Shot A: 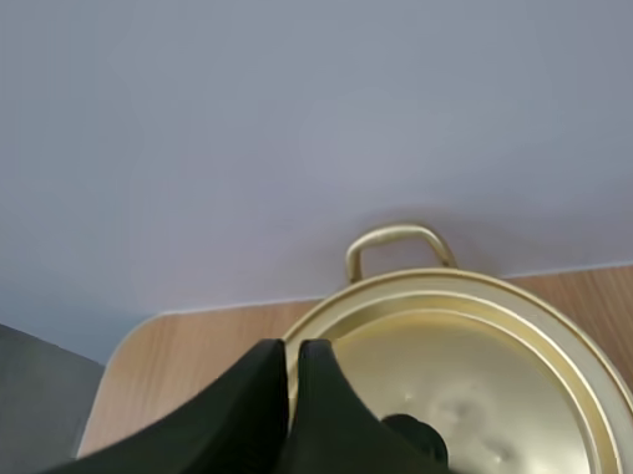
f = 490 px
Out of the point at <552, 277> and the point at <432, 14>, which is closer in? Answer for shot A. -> point at <432, 14>
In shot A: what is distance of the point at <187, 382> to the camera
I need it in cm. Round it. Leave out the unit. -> 35
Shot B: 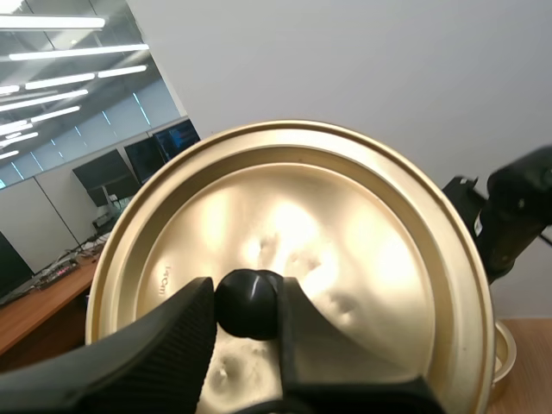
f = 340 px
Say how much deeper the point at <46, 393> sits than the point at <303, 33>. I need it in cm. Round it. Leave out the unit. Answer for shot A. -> 123
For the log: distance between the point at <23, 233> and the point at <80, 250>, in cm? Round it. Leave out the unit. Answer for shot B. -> 37
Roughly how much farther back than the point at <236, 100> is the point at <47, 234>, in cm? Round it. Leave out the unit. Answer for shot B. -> 182
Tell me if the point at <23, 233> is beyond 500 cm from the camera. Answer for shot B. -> No
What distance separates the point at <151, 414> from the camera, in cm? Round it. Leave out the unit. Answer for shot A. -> 34
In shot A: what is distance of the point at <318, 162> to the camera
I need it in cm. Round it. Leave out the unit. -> 22
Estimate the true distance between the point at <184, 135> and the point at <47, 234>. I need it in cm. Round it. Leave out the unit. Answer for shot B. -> 171
